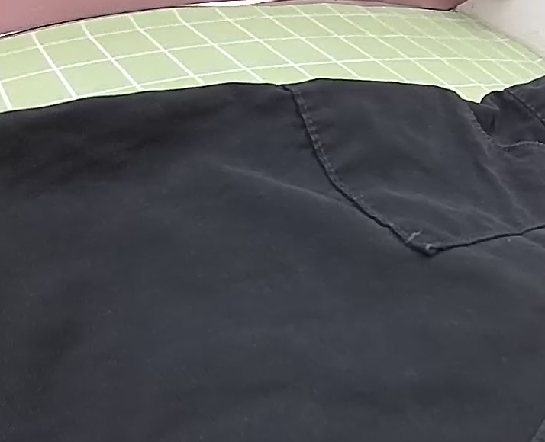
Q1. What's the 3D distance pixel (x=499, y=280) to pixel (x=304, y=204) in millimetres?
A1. 73 mm

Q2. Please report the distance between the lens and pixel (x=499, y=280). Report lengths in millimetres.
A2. 187 mm

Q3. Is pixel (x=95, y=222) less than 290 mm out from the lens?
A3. yes

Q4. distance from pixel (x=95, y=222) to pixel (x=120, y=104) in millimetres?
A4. 49 mm

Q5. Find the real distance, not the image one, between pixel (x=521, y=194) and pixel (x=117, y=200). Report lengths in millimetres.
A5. 176 mm

